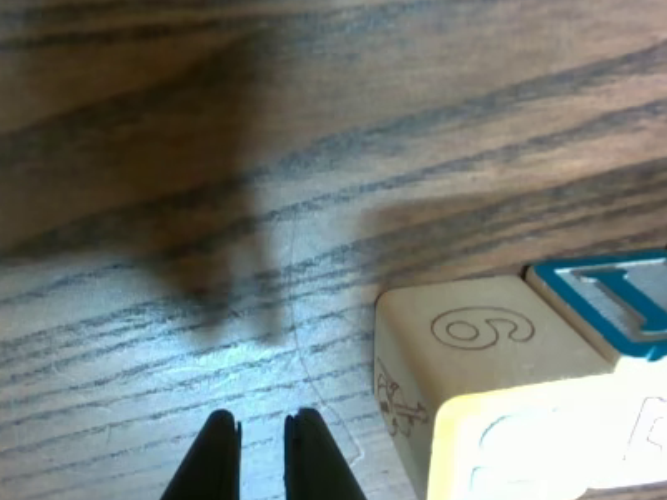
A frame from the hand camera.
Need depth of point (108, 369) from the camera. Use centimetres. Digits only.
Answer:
10.3
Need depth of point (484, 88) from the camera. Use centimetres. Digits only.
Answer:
9.4
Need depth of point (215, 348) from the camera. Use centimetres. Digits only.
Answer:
10.6
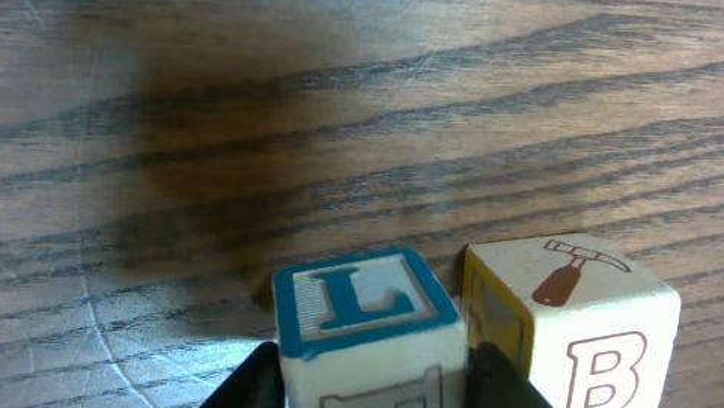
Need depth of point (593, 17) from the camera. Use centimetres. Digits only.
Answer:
9.6
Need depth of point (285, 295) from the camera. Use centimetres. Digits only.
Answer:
8.6
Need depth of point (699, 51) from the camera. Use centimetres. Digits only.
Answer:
10.4
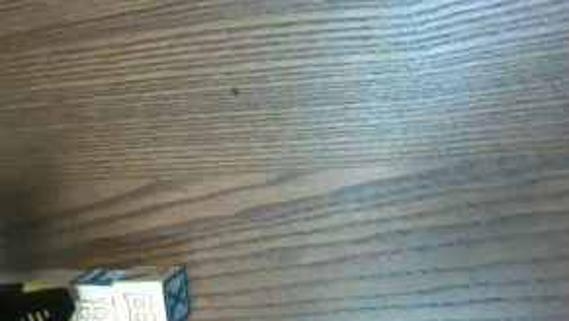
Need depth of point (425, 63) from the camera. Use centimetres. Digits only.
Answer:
29.9
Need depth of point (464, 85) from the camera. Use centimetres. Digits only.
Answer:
29.6
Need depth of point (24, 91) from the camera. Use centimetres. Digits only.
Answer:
35.9
